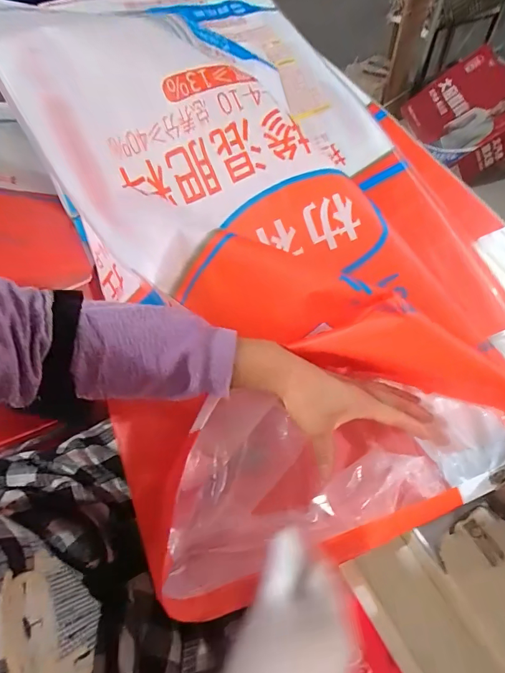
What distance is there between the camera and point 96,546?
41.6 centimetres

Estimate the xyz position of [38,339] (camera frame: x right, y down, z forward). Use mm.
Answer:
(-157, 5, 328)

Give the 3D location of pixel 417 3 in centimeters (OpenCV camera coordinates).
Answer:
(49.9, -97.8, 121.5)

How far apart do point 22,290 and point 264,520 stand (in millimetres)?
284

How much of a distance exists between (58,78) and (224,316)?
32.8 cm

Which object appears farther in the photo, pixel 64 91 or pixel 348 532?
pixel 64 91

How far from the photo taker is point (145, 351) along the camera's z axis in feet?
1.136

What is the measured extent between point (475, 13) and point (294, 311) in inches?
72.12

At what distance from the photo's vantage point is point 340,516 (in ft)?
1.228

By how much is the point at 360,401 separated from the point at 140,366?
19.9 cm

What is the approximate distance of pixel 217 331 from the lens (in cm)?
37.8

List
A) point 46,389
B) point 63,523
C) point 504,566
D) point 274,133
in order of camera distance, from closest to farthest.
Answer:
point 504,566 → point 63,523 → point 274,133 → point 46,389

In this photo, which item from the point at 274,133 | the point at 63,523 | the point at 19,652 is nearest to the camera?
the point at 19,652

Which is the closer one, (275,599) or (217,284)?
(275,599)

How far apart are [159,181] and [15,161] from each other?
64.8 cm

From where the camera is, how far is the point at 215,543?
0.371m

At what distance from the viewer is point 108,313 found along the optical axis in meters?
0.350

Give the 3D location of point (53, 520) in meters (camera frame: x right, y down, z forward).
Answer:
(-0.195, 0.188, 0.420)

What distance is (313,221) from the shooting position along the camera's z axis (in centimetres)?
46.2

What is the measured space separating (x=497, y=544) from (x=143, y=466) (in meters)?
0.358

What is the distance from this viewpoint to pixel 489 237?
58.3 centimetres

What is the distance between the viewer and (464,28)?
5.187 ft

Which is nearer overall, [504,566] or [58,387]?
[504,566]
